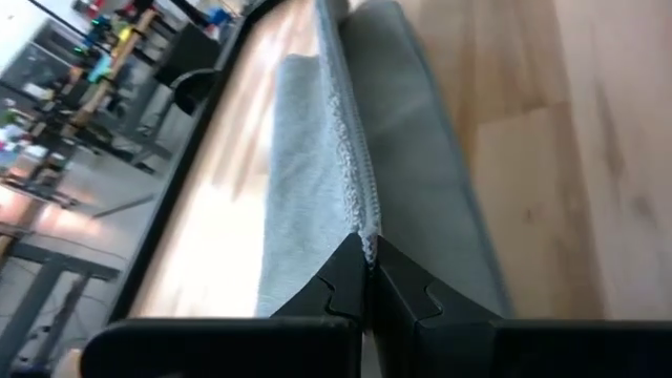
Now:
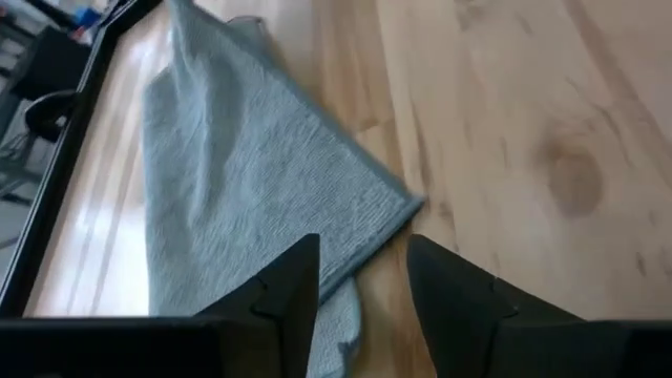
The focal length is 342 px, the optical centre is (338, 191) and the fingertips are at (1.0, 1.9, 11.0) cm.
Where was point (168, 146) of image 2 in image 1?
[299, 119]
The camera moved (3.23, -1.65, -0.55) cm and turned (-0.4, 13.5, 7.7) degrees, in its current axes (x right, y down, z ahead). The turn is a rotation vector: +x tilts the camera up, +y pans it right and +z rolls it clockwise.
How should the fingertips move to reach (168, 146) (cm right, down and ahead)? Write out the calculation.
Match in image 1: (299, 119)
Lens distortion: small
Without the rotation = (299, 119) rotated by (0.4, -13.5, -7.7) degrees = (203, 124)
Disparity in x = 203 - 168 = 35 px
Pixels from centre = 203 - 338 = -135 px
Depth = (focal length · move right - pixels from centre · move ahead) / disparity = (342 · 3.23 - (-135) · (-0.55)) / 35 = (1104.66 - 74.25) / 35 = 1030.41 / 35 = 29.4 cm
Right of the camera = (x - centre x) · depth / focal length = (168 - 338) · 29.4 / 342 = -14.6 cm
Down from the camera = (y - centre y) · depth / focal length = (146 - 191) · 29.4 / 342 = -3.9 cm
From the fingertips = (right, down, depth) - fingertips = (-14.6, -3.9, 29.4) - (1.0, 1.9, 11.0) = (-15.6, -5.8, 18.4) cm
Between the fingers? no
